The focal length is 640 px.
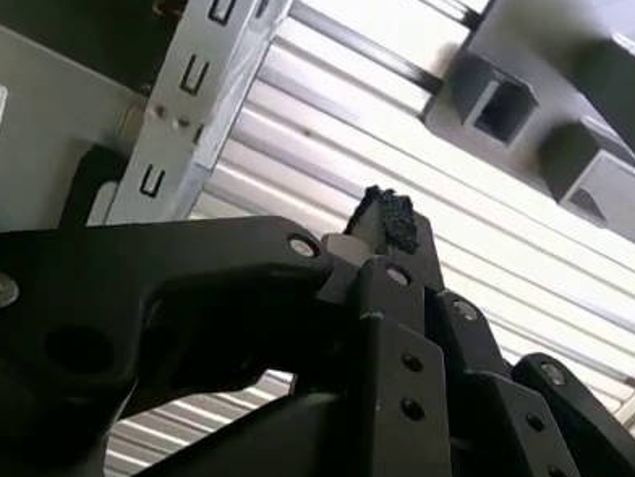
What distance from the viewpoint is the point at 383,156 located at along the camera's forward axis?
0.377 metres

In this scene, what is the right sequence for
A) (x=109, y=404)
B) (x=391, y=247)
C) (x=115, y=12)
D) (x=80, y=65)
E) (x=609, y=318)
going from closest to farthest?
(x=109, y=404) → (x=391, y=247) → (x=80, y=65) → (x=115, y=12) → (x=609, y=318)

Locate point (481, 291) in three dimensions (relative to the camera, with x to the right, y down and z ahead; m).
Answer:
(0.110, 0.035, 0.419)

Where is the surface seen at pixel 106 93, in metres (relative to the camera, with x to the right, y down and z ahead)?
(-0.066, -0.045, 0.207)

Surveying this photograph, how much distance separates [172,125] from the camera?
19.5 centimetres

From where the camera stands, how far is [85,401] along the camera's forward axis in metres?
0.066

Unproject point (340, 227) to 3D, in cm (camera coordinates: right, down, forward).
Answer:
(1.5, -0.7, 40.4)

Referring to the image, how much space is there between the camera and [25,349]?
0.068 meters

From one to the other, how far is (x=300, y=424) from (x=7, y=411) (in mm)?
33

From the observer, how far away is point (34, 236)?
84 mm

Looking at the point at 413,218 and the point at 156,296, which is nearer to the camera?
the point at 156,296

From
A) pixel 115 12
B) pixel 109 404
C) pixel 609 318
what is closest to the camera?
pixel 109 404

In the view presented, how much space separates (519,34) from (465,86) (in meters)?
0.039

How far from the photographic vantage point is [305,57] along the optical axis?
352 mm

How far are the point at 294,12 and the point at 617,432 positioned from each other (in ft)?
0.950

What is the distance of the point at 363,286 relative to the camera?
111mm

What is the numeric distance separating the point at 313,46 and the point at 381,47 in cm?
3.7

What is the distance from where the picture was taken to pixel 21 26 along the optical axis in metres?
0.206

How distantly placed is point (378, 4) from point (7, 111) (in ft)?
0.642

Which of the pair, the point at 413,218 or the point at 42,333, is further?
the point at 413,218

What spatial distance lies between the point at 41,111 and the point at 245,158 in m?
0.178

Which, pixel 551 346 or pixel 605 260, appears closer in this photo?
pixel 605 260

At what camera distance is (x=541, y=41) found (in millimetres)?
331
